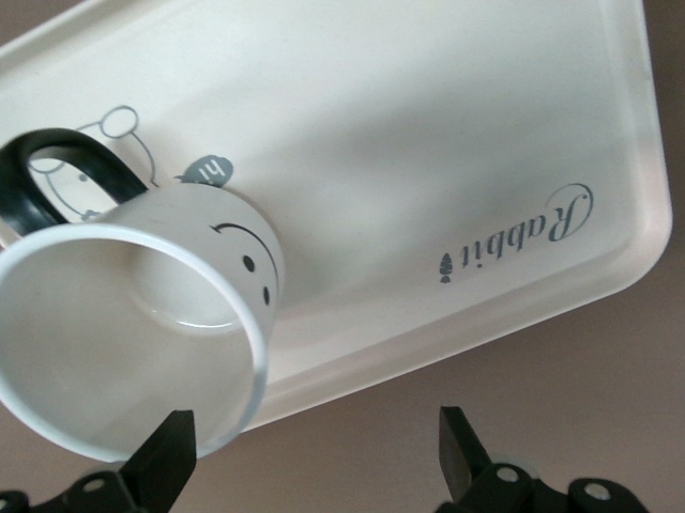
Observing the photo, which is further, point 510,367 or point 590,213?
point 510,367

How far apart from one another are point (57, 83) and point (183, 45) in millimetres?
60

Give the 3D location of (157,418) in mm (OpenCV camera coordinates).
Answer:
(-77, 64, 168)

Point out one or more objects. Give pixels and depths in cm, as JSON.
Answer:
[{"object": "white cup", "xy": [140, 331], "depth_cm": 20.5}, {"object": "black handle", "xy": [60, 176], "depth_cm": 20.0}, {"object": "pale tray", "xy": [428, 160], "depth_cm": 20.2}]

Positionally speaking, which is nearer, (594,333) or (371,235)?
(371,235)

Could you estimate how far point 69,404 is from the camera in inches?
6.15

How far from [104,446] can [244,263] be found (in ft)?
0.29

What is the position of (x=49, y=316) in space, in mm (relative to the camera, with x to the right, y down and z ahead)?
(-112, 21, 155)

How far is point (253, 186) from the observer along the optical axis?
204 mm

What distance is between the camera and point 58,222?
0.445 feet

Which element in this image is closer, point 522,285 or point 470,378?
point 522,285

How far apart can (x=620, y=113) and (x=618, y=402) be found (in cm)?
17.8

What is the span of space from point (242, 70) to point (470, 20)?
4.04 inches

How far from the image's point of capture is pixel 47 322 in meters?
0.15

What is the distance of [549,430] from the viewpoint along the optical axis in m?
0.27

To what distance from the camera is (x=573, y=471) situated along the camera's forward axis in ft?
0.93

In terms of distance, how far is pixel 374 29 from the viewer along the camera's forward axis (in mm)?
180

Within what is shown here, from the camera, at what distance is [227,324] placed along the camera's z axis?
230 millimetres
